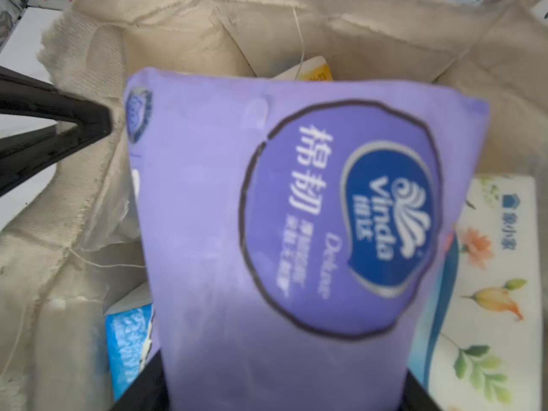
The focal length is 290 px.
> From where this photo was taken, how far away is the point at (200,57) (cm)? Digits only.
16.9
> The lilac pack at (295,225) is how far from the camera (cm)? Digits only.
5.7
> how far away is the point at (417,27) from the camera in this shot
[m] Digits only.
0.127
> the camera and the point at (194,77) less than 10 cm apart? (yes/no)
Yes
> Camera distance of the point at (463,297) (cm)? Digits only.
12.0
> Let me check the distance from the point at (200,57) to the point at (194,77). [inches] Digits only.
5.0
